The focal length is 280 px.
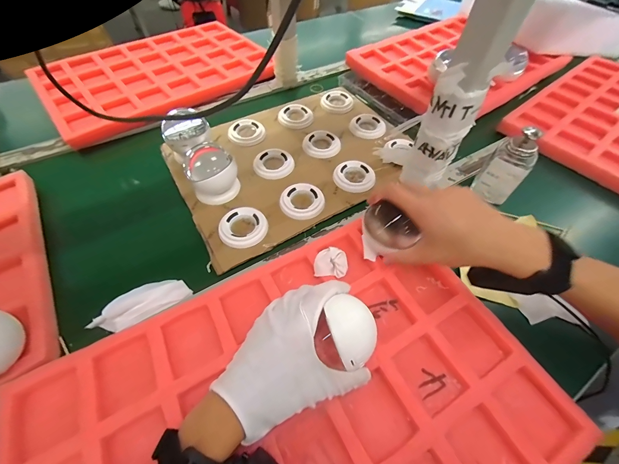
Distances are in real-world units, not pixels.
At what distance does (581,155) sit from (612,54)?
1.868 ft

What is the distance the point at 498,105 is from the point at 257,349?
0.720m

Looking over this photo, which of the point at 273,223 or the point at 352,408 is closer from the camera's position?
the point at 352,408

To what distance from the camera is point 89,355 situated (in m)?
0.296

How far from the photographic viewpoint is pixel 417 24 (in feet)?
3.140

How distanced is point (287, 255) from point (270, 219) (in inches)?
3.31

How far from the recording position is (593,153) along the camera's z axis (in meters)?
0.527

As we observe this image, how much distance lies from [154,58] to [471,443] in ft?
3.082

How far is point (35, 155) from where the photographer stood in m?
0.515

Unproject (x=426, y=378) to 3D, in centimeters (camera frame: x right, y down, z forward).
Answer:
(12.8, 16.1, 30.7)

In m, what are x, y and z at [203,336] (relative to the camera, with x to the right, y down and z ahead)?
(-0.118, 0.117, 0.314)

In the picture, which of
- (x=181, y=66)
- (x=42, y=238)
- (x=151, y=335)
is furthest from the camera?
(x=181, y=66)

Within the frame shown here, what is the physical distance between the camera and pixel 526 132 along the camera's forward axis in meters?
0.410

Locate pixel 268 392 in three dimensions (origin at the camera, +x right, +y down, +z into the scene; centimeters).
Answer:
(-3.5, 13.7, 23.9)

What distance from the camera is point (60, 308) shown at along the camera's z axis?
1.177 feet

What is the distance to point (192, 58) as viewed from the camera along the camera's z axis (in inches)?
27.68

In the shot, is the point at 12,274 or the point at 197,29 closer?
the point at 12,274

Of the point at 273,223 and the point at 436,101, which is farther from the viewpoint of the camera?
the point at 273,223

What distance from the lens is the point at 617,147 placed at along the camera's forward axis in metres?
0.546

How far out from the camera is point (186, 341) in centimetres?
31.1

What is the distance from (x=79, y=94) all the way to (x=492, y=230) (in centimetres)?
79.3

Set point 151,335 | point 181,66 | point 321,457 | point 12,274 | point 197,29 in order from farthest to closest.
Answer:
point 197,29, point 181,66, point 12,274, point 151,335, point 321,457

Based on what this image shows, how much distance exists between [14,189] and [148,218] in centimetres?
18.7
